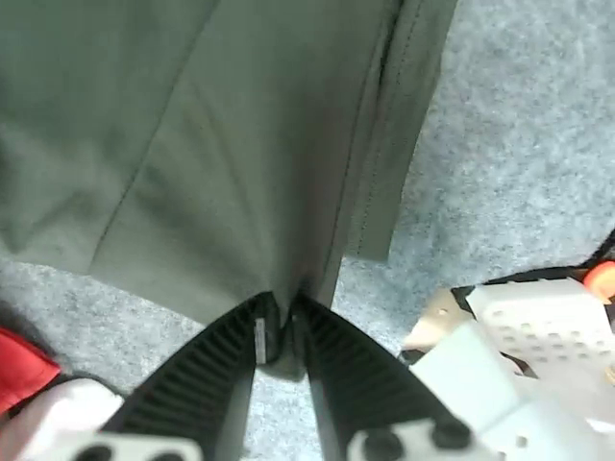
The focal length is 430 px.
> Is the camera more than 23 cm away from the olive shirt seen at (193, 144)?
No
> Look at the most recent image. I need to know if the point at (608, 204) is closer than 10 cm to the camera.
No
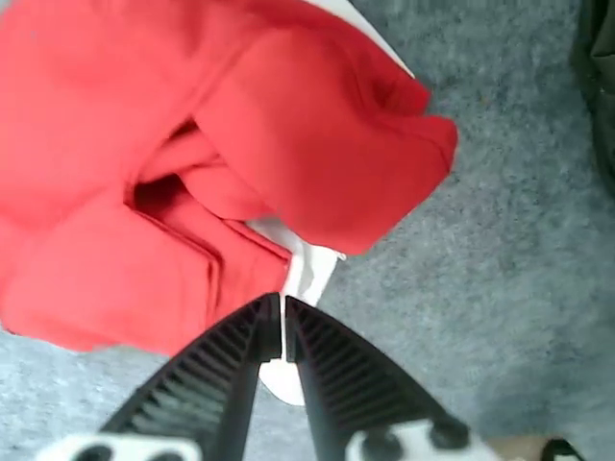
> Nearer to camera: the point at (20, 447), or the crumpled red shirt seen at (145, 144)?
crumpled red shirt seen at (145, 144)
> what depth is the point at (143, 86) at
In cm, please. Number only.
14.7
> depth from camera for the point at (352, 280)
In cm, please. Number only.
23.5
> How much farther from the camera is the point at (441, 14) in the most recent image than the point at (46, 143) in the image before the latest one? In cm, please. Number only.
4.5
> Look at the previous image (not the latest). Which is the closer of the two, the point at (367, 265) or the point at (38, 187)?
point at (38, 187)
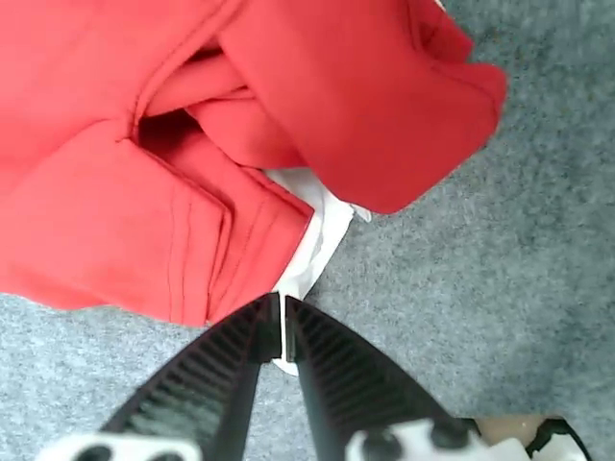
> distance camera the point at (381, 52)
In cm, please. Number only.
11.7
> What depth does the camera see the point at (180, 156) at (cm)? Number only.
14.3
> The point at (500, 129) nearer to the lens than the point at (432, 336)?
Yes
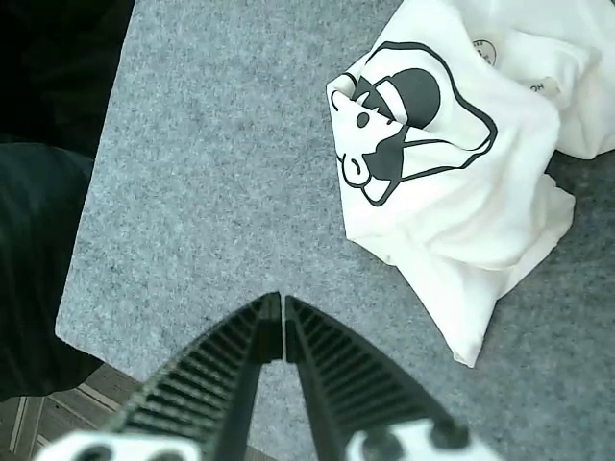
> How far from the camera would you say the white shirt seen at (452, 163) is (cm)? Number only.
22.9
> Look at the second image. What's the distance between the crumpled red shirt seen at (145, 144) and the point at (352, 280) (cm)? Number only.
13.1
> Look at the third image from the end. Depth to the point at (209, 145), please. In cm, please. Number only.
14.9
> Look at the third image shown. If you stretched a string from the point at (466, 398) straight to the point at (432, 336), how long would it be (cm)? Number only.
4.4
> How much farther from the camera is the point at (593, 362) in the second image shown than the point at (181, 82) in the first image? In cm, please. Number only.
8.6
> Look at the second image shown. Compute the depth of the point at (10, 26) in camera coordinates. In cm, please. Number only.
15.4
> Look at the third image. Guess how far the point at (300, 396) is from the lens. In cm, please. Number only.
25.0
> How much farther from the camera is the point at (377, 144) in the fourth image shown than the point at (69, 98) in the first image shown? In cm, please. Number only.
9.9
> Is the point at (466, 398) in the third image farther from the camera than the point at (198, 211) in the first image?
Yes
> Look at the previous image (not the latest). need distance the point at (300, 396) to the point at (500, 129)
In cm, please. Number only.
17.7
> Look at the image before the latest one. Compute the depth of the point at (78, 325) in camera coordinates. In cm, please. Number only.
24.2
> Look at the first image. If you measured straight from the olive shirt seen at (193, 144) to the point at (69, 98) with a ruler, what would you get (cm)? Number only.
4.3
